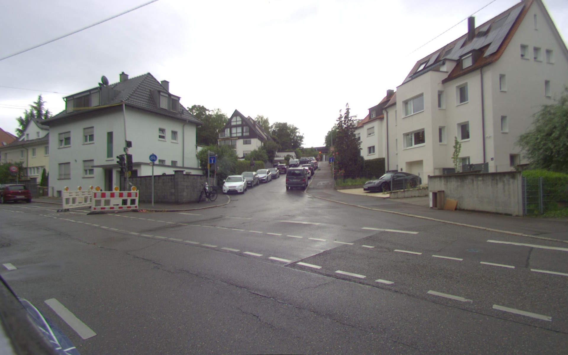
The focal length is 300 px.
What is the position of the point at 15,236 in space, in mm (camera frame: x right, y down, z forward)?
(-7565, 1671, 8453)

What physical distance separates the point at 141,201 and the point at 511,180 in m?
19.5

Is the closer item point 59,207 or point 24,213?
point 24,213

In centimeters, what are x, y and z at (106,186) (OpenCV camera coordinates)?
(-1492, 83, 2547)

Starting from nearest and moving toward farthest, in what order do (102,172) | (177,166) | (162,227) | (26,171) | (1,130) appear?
1. (162,227)
2. (102,172)
3. (177,166)
4. (26,171)
5. (1,130)

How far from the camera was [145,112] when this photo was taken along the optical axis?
2558cm

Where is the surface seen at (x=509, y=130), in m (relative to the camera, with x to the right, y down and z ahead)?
(16.90, -3.32, 21.66)

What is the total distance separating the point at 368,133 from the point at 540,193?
36.9 meters

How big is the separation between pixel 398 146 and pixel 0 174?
5309 cm

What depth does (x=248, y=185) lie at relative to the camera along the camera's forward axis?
30.0 meters

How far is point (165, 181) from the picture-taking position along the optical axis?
58.8ft

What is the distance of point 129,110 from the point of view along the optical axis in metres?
24.8

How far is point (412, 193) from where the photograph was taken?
1803 centimetres

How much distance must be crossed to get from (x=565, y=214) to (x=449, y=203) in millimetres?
3690

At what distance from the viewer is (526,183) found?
10154mm

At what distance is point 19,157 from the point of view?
45896 millimetres

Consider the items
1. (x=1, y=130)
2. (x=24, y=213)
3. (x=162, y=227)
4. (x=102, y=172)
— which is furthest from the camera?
(x=1, y=130)

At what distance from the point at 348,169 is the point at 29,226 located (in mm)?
25999

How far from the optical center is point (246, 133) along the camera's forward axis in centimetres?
6905

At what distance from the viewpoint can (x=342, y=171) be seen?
30.0 metres

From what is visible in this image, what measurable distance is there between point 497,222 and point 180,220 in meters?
10.8

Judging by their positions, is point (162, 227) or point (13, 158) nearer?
point (162, 227)
